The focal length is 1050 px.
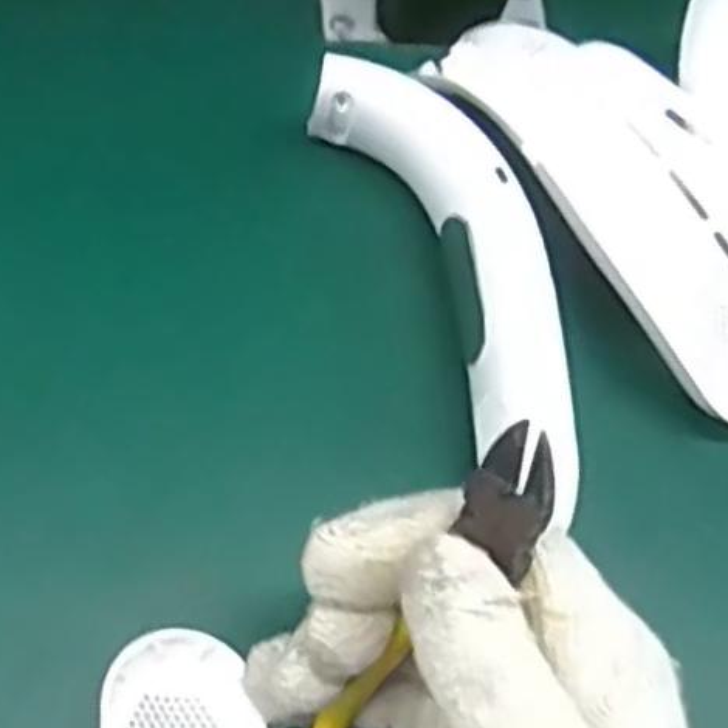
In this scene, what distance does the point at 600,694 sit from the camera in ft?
0.863

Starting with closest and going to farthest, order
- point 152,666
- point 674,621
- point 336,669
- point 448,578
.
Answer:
point 448,578
point 336,669
point 152,666
point 674,621

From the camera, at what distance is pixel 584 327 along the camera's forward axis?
0.423m

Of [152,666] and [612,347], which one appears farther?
[612,347]

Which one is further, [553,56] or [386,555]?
[553,56]

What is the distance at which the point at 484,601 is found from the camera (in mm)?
257

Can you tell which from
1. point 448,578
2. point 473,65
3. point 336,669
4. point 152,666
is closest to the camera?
point 448,578

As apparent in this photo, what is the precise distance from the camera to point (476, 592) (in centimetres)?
25.7

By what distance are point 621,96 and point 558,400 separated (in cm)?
13.7

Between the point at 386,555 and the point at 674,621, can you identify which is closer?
the point at 386,555

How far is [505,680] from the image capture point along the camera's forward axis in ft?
0.829

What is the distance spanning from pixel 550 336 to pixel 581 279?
0.181 ft

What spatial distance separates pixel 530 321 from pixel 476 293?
0.085ft

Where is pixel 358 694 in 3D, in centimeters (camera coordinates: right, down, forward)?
(-0.3, 9.7, 31.0)

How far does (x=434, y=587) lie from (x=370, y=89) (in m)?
0.232

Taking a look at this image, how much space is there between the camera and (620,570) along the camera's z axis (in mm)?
409

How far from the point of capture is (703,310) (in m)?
0.436

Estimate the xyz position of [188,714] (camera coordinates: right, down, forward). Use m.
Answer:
(-0.058, 0.115, 0.335)

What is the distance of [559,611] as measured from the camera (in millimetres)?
273

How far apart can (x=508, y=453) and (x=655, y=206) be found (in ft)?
0.660

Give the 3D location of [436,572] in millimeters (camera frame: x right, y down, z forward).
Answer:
(16, 49, 255)

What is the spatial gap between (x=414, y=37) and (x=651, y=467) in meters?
0.204

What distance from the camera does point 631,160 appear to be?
1.422 feet
